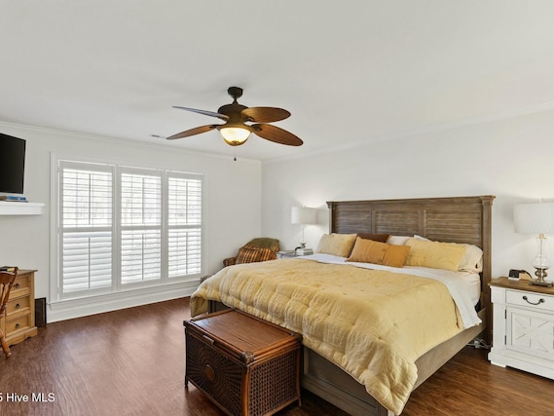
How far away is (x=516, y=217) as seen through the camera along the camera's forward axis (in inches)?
117

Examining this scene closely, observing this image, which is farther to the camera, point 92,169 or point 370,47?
point 92,169

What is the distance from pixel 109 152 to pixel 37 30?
2869 millimetres

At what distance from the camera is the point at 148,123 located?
3.80 meters

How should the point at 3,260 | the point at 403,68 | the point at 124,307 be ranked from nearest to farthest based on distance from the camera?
the point at 403,68
the point at 3,260
the point at 124,307

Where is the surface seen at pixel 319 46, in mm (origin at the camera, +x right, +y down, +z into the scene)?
(283, -1065, 2055)

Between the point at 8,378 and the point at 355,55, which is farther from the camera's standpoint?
the point at 8,378

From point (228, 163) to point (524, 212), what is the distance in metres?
4.50

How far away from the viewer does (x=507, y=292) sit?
293cm

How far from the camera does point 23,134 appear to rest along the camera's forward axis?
3.95 m

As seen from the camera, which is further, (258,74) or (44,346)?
(44,346)

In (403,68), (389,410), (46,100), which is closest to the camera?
(389,410)

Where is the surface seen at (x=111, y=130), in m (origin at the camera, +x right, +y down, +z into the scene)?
(-2.18, -1.03, 4.13)

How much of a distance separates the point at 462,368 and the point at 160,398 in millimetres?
2678

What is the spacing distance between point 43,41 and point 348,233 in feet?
13.3

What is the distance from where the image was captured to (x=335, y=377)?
228 centimetres

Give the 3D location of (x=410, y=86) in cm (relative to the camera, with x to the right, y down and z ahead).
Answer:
(115, -105, 269)

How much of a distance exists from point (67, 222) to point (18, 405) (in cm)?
247

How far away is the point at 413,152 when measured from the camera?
413 cm

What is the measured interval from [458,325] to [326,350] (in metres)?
1.28

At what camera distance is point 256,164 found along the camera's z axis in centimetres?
637

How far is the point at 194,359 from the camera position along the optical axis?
8.25ft

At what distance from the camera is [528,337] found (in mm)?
2811
